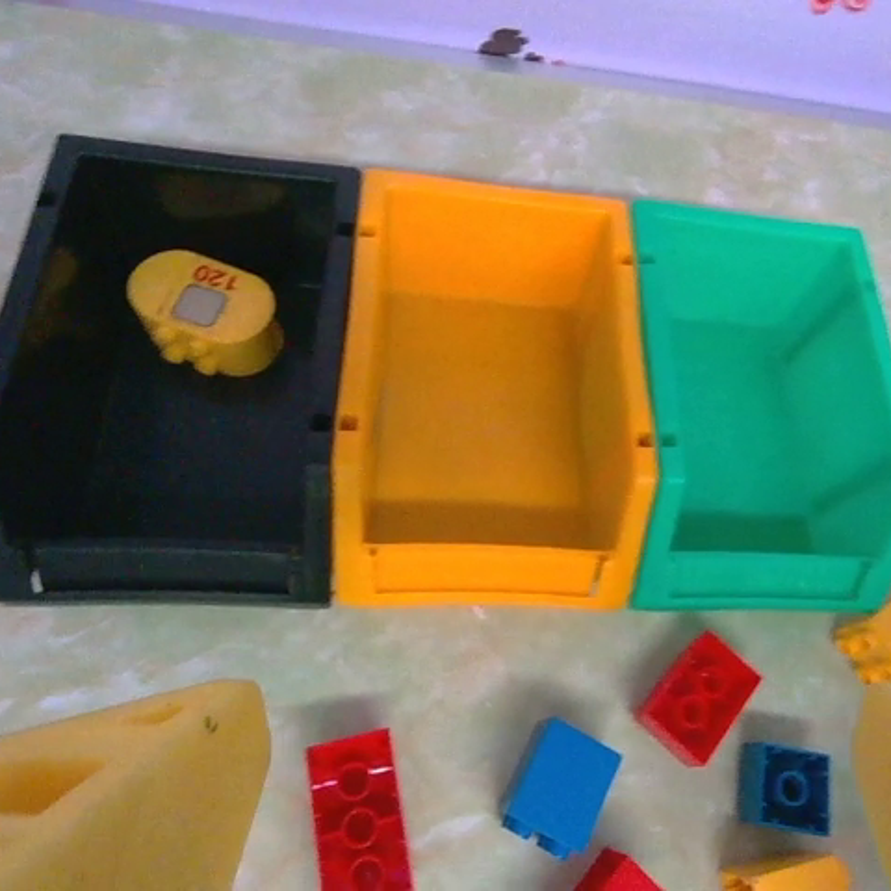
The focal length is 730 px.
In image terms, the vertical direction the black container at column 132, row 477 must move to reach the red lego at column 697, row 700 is down.
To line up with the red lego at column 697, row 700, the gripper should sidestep right.
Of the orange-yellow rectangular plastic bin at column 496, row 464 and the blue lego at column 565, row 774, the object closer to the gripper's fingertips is the blue lego.
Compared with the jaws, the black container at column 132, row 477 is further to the left in the image.
